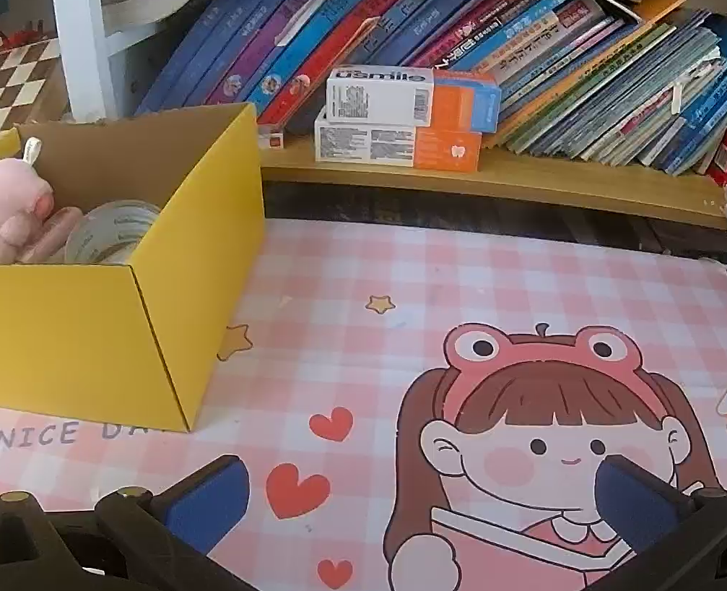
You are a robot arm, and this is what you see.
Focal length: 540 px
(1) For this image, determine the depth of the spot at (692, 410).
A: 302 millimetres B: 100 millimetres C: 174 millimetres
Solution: A: 302 millimetres
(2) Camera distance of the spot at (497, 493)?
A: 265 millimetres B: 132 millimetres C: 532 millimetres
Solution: A: 265 millimetres
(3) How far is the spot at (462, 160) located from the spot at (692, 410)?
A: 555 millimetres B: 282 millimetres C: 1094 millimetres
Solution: B: 282 millimetres
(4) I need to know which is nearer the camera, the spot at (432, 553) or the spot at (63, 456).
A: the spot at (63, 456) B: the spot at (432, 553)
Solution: B: the spot at (432, 553)
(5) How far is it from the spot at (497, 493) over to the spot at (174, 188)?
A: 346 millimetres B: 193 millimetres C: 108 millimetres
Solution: A: 346 millimetres
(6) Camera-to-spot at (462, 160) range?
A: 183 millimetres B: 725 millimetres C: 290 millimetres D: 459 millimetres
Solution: D: 459 millimetres
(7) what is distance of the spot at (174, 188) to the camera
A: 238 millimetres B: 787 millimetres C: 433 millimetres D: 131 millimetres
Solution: C: 433 millimetres
